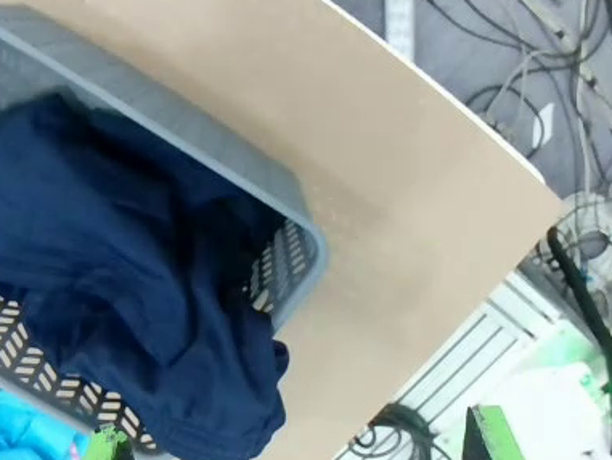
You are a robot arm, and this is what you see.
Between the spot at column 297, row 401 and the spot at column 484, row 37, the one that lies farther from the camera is the spot at column 484, row 37.
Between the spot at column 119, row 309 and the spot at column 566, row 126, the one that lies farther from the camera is the spot at column 566, row 126.
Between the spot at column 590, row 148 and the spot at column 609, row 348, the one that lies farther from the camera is the spot at column 590, row 148.
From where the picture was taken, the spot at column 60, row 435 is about 52.2 centimeters away.
